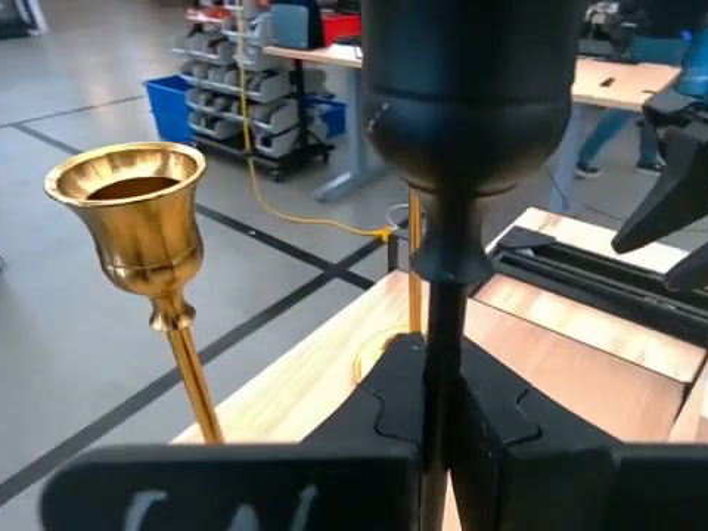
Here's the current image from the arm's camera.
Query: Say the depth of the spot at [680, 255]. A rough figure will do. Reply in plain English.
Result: The depth of the spot at [680, 255] is 0.6 m.
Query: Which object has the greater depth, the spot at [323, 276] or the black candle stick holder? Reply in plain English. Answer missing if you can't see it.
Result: For the spot at [323, 276] versus the black candle stick holder, the deeper object is the spot at [323, 276].
